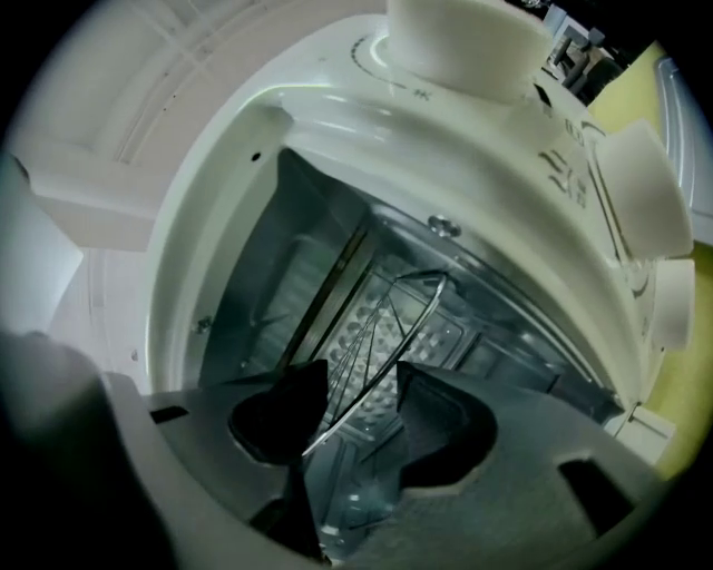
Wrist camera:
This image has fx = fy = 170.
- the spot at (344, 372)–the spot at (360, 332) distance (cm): 9
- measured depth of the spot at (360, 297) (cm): 29
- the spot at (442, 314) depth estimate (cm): 27
